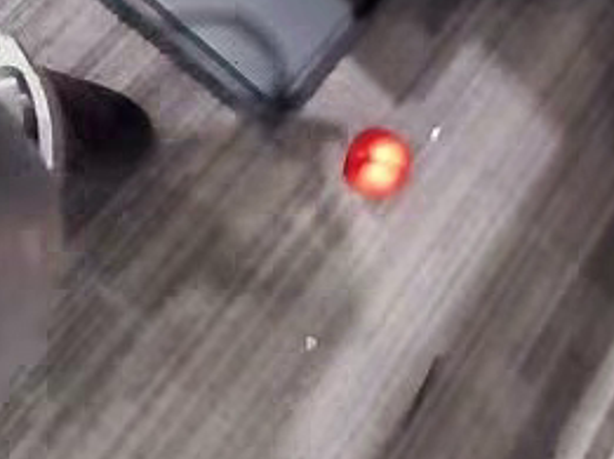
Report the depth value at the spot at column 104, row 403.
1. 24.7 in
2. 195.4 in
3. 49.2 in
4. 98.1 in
1
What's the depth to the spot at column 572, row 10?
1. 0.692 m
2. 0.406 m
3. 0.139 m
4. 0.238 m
1
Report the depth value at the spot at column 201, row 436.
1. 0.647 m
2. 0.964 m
1
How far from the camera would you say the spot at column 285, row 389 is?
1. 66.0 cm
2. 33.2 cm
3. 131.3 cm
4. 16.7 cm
1
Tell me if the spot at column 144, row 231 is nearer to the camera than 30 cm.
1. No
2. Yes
1
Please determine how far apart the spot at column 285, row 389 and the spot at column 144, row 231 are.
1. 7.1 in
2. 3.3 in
1
